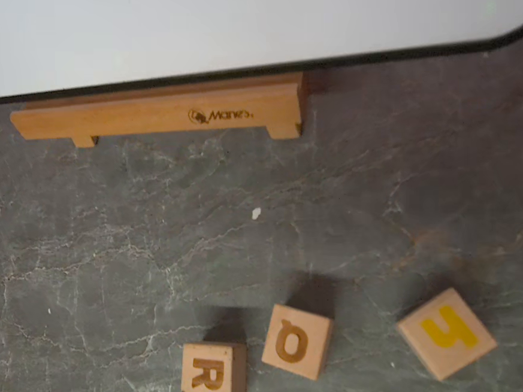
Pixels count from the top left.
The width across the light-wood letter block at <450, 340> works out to 1.2 inches.
